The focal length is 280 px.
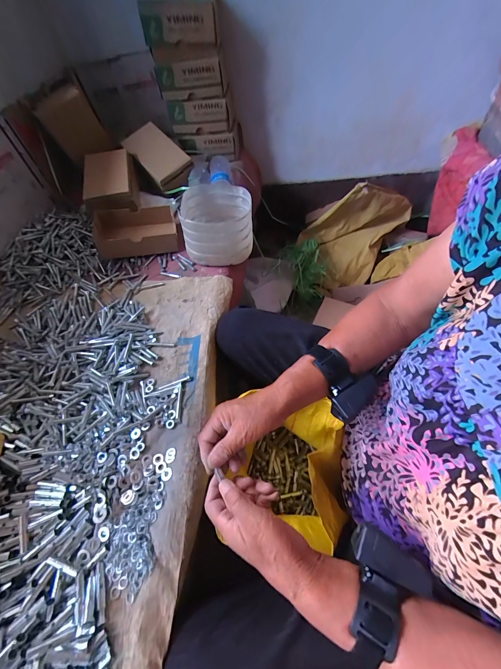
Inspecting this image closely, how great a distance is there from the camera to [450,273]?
0.889 ft

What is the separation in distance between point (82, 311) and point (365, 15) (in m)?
1.171

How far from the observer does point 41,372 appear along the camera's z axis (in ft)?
1.682

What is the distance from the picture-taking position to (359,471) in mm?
384

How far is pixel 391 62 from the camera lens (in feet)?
2.914

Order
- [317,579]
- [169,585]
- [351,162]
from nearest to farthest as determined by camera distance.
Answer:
[317,579]
[169,585]
[351,162]

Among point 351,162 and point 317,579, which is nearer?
point 317,579

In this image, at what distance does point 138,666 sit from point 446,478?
35.9 cm

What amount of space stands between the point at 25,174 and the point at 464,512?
115.1cm

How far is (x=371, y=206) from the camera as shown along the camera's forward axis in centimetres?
102.7

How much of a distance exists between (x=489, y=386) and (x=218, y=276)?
524 mm

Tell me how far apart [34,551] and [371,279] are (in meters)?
1.155

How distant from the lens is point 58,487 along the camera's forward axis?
38.2cm

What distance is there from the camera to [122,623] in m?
0.313

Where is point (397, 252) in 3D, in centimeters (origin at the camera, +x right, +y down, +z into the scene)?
(59.0, -33.0, 110.6)

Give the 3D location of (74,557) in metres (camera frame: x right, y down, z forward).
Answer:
(-0.221, 0.280, 0.347)

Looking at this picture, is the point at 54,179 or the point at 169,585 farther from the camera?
the point at 54,179

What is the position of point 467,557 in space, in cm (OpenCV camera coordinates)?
(17.6, 18.0, 22.4)

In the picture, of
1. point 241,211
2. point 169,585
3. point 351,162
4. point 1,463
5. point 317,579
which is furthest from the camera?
point 351,162

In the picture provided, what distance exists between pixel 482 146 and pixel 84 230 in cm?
125.0

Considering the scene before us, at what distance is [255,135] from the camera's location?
3.234ft

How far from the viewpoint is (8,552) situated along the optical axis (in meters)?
0.349

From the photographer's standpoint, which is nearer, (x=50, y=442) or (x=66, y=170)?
(x=50, y=442)
